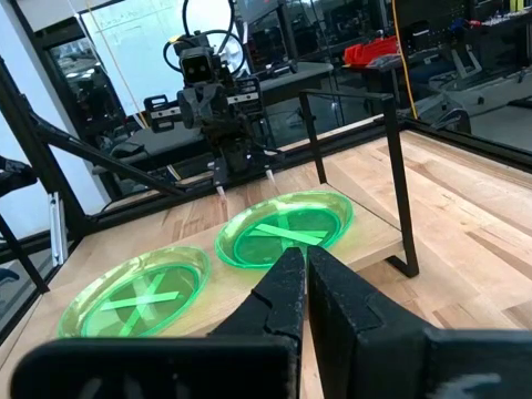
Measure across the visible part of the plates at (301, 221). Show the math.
Actual span: about 15.7 cm
Opposite edges: (217, 252), (350, 204)
Apparent span = sqrt((350 - 217)^2 + (252 - 204)^2) = 141 px
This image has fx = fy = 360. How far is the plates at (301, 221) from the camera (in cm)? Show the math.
Distance = focal length * actual span / apparent span = 360 * 15.7 / 141 = 40.1 cm
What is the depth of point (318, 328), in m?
0.086
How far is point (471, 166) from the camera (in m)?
0.528
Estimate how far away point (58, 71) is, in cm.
318.9
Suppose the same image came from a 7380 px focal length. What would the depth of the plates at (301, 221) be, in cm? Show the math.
Distance = focal length * actual span / apparent span = 7380 * 15.7 / 141 = 821.7 cm
